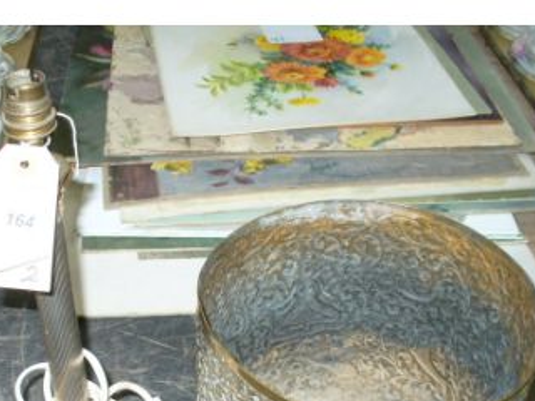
What's the depth of the stack of paper at column 280, row 141 in this frame? A rough figure will do. 1141 mm.
camera to the auction tag at column 20, row 218 distance pls
A rough figure will do. 794 mm.
Which of these two is further from the camera: the spot at column 24, row 194, the spot at column 136, row 54? The spot at column 136, row 54.
